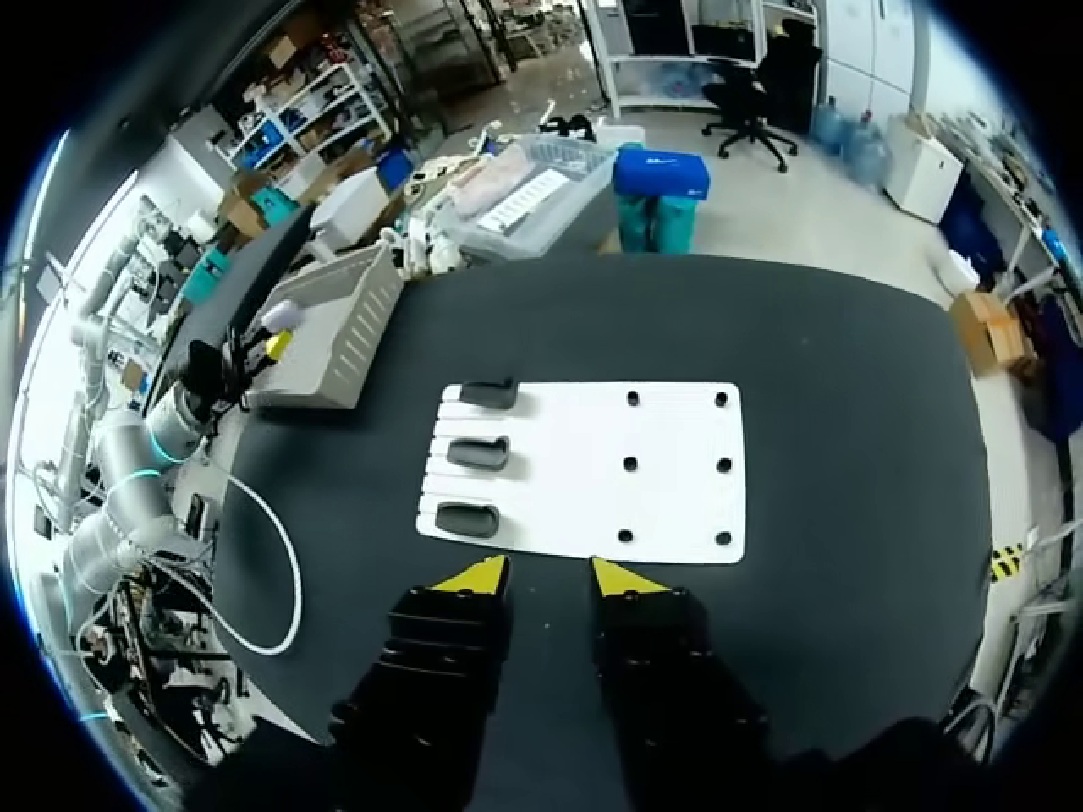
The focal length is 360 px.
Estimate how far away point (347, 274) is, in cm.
48.0
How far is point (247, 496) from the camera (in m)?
0.433
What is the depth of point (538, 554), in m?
0.294
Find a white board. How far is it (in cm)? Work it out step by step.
Location: (566, 494)
Edge pixels: (581, 383), (581, 557)
Size in the image = 557 - 383 = 174 px
Real size ≈ 15.8 cm
Depth = focal length · real size / size in the image = 360 · 15.8 / 174 = 32.7 cm
